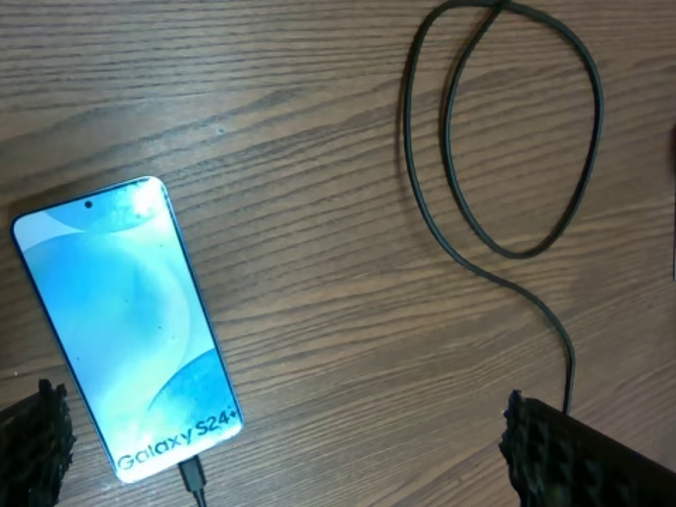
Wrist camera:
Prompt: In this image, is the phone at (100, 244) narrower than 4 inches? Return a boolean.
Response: True

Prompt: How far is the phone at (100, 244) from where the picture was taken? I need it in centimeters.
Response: Approximately 22.7 centimeters.

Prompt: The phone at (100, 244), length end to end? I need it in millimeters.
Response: Approximately 156 millimeters.

